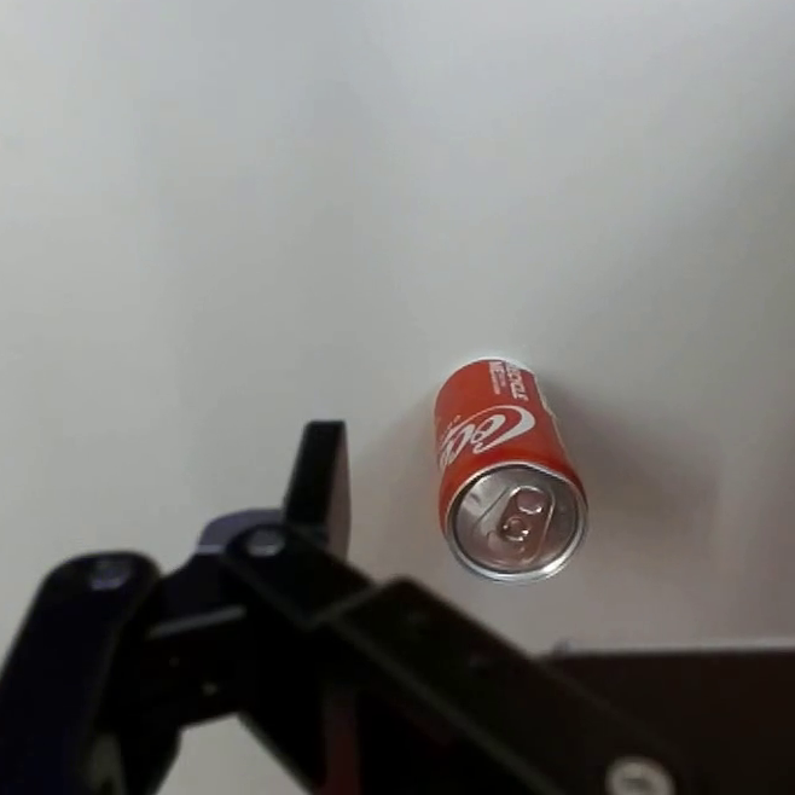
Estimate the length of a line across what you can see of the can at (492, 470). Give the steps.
Actual size ≈ 5.1 cm
Edge pixels: (441, 473), (571, 466)
Size in pixels = √((571 − 441)² + (473 − 466)²) = 130 px
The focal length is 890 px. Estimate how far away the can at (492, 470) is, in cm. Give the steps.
Distance = focal length × actual size ÷ size in pixels = 890 × 5.1 ÷ 130 = 34.9 cm
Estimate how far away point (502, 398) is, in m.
0.383
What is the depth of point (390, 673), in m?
0.086
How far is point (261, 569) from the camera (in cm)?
11.1
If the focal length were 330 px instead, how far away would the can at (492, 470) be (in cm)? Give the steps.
Distance = focal length × actual size ÷ size in pixels = 330 × 5.1 ÷ 130 = 12.9 cm
